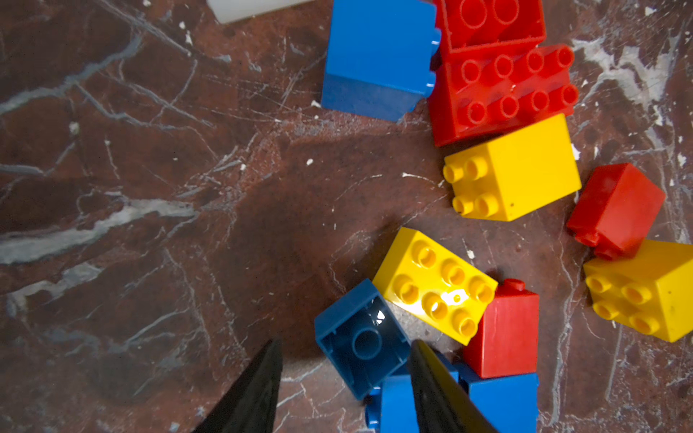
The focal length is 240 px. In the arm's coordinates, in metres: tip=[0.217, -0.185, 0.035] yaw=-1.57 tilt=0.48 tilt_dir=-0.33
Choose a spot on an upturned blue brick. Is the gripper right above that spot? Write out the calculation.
Upturned blue brick: pixel (362, 337)
Where the gripper would land: (339, 341)
Offset right in the picture ≈ 0.010 m
Offset up in the picture ≈ 0.000 m
Picture right, in the arm's axes = (cos(yaw), sin(yaw)) = (cos(-1.57), sin(-1.57)) = (0.001, -1.000)
Picture up, in the arm's axes = (-sin(yaw), cos(yaw)) = (1.000, 0.001)
Move = offset right × picture right + offset up × picture up = 0.010 × (0.001, -1.000) + 0.000 × (1.000, 0.001) = (0.000, -0.010) m
Goal = tip + move = (0.217, -0.185) + (0.000, -0.010) = (0.217, -0.195) m
Distance to move = √(0.000² + (-0.010)²) = 0.010 m
Lined up (within 0.02 m)? 0.010 < 0.02, so yes
